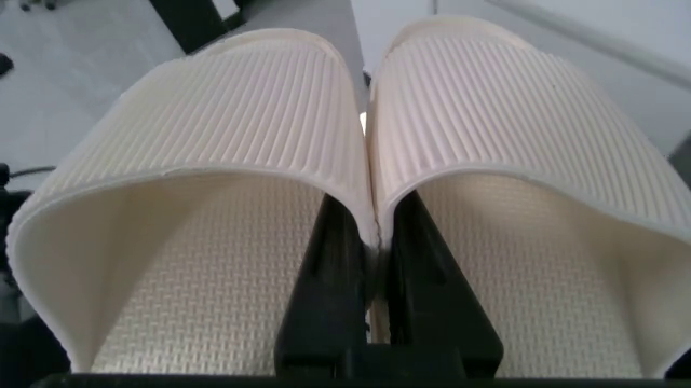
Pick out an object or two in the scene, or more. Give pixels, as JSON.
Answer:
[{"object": "white slippers", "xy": [259, 119]}]

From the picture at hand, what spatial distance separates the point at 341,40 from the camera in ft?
4.763
